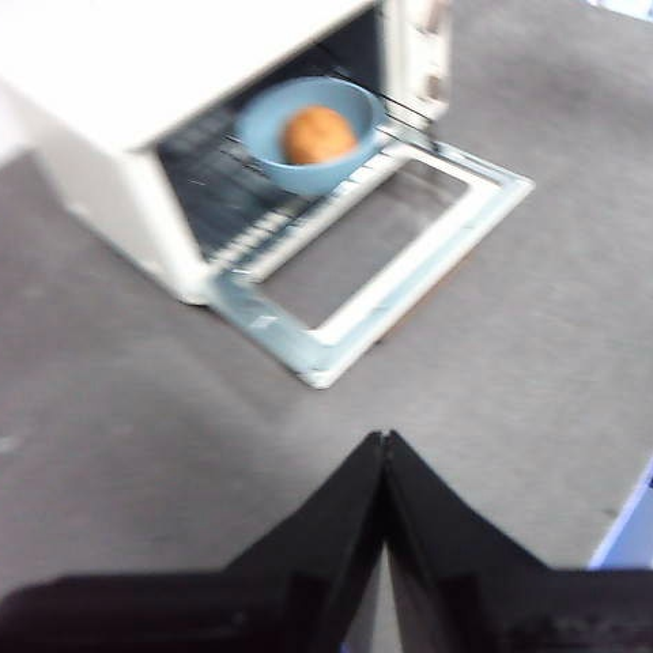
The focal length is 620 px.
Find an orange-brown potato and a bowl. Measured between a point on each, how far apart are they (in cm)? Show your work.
Orange-brown potato: at (316, 136), depth: about 55.7 cm
Bowl: at (261, 119), depth: about 56.0 cm
Difference across the image: about 5.2 cm
Depth difference = 56.0 - 55.7 = 0.3 cm
Distance = sqrt(difference across the image^2 + depth difference^2) = sqrt(5.2^2 + 0.3^2) = 5.2 cm
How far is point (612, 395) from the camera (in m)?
0.503
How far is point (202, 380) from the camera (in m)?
0.538
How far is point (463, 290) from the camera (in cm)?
57.6
